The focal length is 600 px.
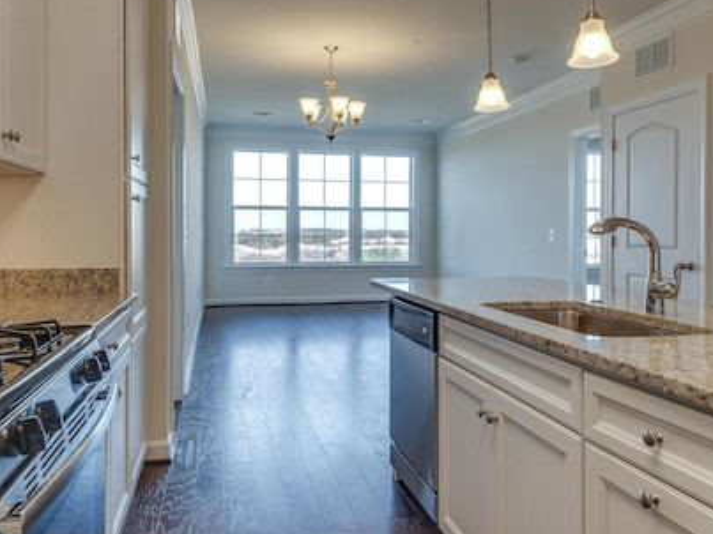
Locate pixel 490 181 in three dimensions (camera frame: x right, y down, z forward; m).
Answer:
(1.68, -1.08, 7.45)

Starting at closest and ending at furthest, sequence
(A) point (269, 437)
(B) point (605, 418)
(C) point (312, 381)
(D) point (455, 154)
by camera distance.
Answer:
(B) point (605, 418) → (A) point (269, 437) → (C) point (312, 381) → (D) point (455, 154)

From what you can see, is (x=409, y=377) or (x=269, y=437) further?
(x=269, y=437)

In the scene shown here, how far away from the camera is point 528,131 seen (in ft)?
21.5

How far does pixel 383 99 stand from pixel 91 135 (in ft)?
16.0

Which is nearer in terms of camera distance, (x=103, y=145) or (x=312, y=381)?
(x=103, y=145)

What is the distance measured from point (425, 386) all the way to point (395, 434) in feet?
1.75

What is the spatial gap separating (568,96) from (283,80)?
2772 mm

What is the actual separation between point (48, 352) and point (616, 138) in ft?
13.9

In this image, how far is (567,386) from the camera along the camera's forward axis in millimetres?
1397

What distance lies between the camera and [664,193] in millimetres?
3985

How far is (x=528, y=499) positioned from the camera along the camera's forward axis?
1576 mm

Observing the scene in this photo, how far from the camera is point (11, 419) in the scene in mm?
1000

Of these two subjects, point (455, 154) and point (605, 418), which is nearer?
point (605, 418)

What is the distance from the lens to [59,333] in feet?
4.81

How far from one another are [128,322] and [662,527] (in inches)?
72.1

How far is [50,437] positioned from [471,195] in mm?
7258

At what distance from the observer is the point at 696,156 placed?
3.71 meters

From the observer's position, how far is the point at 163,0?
280 cm

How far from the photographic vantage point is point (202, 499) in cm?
263

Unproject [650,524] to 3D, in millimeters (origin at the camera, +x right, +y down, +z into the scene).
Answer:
(551, 479, 1155)

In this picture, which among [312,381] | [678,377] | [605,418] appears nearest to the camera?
[678,377]

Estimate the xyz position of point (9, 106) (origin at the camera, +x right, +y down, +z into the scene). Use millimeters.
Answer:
(-1061, -493, 1838)
